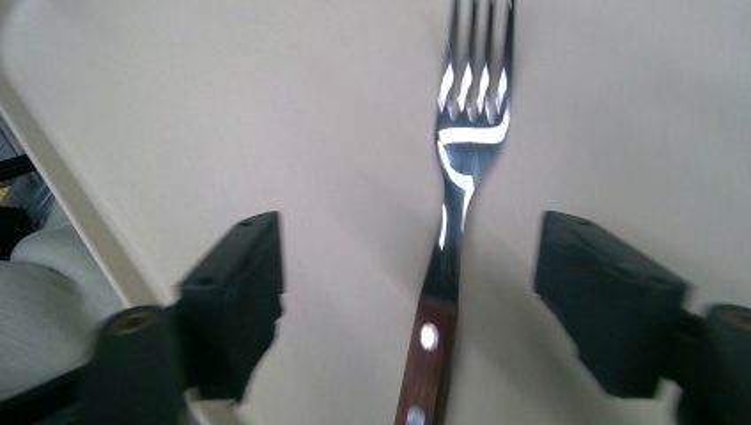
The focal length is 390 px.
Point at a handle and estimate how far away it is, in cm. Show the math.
Position in the image: (434, 374)
Edges: (408, 360), (449, 367)
Apparent span = sqrt((449 - 408)^2 + (367 - 360)^2) = 42 px
Actual span: about 1.4 cm
Distance = focal length * actual span / apparent span = 390 * 1.4 / 42 = 13.0 cm
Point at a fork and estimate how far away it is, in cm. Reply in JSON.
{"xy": [473, 110], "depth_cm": 13.5}
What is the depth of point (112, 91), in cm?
19.2
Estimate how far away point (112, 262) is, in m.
0.173
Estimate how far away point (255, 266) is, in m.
0.076
